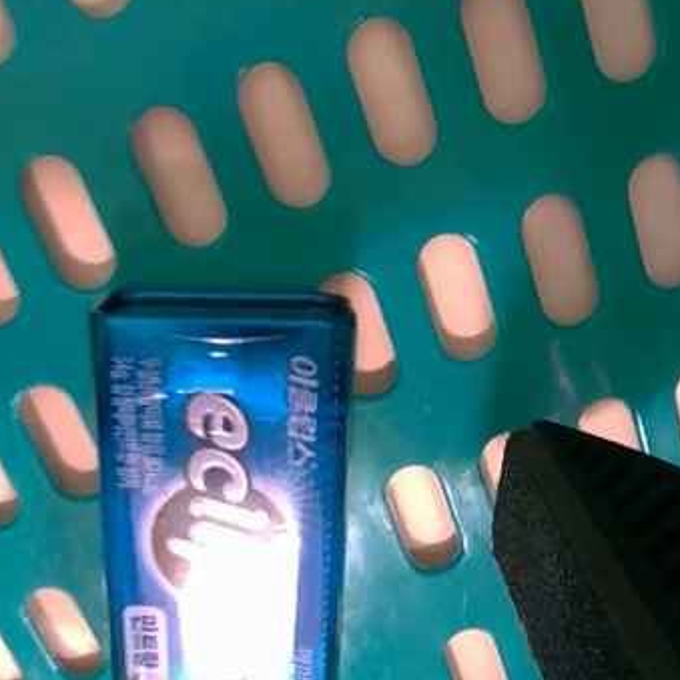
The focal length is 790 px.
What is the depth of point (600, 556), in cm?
8.7
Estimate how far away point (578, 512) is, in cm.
9.5
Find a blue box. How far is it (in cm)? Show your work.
Pixel: (223, 388)
Edge pixels: (103, 522), (344, 522)
Size in the image = 344 − 103 = 241 px
Actual size ≈ 3.8 cm
Distance = focal length × actual size ÷ size in the image = 790 × 3.8 ÷ 241 = 12.5 cm
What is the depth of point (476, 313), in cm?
13.4
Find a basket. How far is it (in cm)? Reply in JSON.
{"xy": [594, 151], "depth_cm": 12.5}
